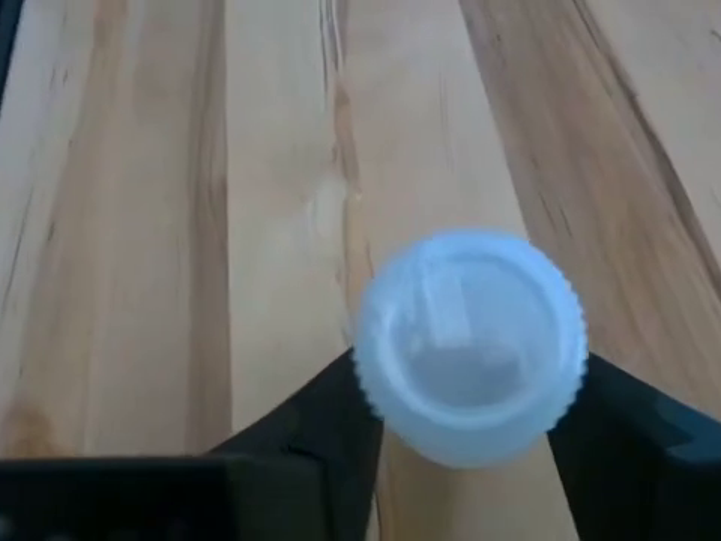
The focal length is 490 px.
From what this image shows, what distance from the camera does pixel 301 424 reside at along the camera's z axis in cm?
6.7

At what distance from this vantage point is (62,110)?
19.5 cm

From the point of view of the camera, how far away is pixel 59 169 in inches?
7.25

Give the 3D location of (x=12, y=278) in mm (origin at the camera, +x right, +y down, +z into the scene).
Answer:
(-112, 3, 171)

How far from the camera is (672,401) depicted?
0.222ft

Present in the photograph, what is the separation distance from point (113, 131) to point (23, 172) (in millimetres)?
35

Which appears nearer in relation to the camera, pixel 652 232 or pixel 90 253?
pixel 652 232

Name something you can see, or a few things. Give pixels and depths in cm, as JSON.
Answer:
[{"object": "white bottle", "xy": [469, 344], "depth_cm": 7.1}, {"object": "ribbed cap", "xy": [380, 394], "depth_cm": 7.5}]

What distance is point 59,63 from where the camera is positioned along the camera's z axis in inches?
8.12

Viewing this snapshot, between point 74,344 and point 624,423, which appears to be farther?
point 74,344

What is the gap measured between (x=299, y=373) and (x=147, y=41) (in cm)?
14.9

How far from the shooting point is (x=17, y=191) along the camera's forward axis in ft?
0.608

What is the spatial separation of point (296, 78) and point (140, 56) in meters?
0.069

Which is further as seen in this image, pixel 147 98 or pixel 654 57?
pixel 147 98

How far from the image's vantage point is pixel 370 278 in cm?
13.6

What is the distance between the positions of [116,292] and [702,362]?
0.537 ft

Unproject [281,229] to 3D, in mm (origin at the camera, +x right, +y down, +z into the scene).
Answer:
(-23, -12, 150)

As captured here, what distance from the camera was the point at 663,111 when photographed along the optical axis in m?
0.131
